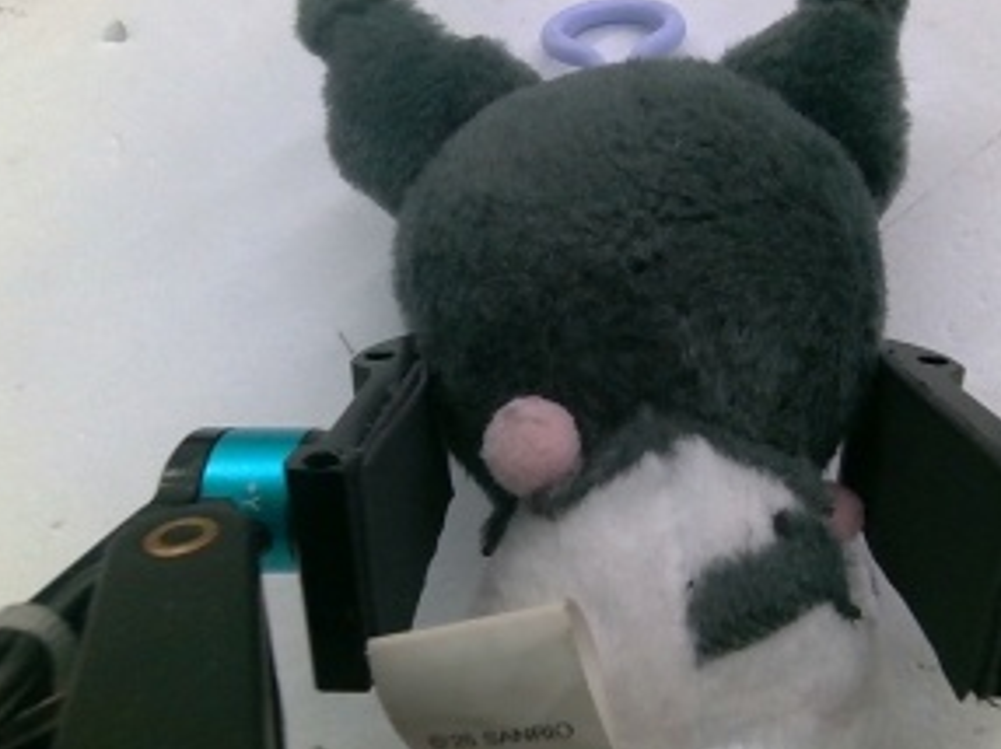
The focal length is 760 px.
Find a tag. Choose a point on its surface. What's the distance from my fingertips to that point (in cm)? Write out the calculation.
Where the fingertips would meet: pixel (639, 403), depth: about 11.4 cm
Tag: pixel (488, 680), depth: about 5.9 cm
Forward = object depth - fingertip depth = 5.9 - 11.4 = -5.5 cm
Right of the fingertips: about -1.6 cm
Down from the fingertips: about 1.8 cm
Straight-line distance = sqrt(forward^2 + right^2 + down^2) = sqrt((-5.5)^2 + (-1.6)^2 + 1.8^2) = 6.0 cm
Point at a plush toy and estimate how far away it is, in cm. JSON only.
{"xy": [631, 204], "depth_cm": 8.1}
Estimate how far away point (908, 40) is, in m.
0.15
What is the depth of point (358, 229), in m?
0.15
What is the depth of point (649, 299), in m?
0.08
